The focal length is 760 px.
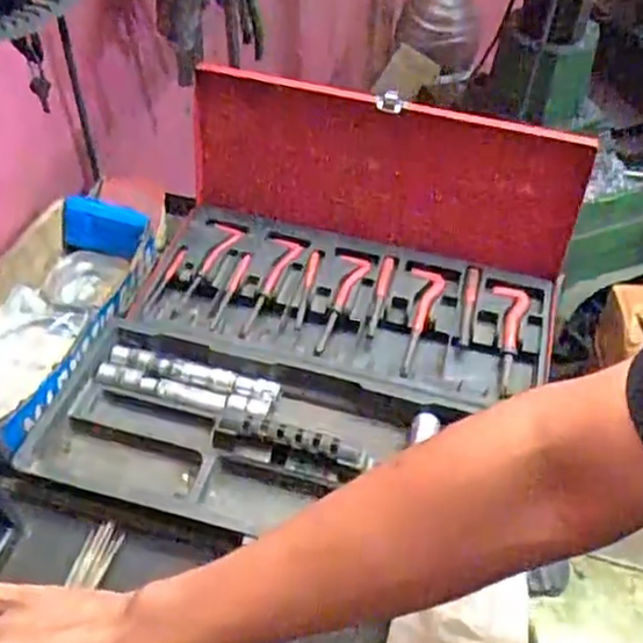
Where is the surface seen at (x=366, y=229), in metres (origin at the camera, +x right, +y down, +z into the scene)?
(0.045, -0.093, 0.757)

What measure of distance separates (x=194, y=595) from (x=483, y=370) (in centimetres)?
35.9

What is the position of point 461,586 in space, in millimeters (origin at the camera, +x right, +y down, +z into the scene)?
(68, 128, 371)

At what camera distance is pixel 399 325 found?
2.315 feet

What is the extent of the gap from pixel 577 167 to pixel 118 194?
452 mm

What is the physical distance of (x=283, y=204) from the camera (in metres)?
0.779

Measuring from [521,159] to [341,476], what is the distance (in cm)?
32.0

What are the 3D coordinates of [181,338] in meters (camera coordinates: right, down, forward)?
(-0.121, 0.014, 0.667)

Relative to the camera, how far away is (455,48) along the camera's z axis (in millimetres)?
1965

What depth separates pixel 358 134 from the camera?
69.4cm

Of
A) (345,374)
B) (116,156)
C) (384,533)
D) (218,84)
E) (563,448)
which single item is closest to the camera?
(563,448)

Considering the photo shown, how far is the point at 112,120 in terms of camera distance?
86.0 centimetres

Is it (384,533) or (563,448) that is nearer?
(563,448)

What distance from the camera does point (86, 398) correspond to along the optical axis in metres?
0.637

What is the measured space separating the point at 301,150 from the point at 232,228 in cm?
10.6

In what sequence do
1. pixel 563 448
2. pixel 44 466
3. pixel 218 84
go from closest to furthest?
pixel 563 448 → pixel 44 466 → pixel 218 84

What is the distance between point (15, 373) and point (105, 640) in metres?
0.304

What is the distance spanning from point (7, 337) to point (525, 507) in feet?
1.664

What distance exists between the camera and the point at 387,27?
207.0 centimetres

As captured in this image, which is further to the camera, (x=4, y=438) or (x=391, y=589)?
(x=4, y=438)

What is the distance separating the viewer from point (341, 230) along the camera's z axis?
30.08 inches

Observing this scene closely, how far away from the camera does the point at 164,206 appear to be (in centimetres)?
79.2

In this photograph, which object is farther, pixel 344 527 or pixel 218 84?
pixel 218 84
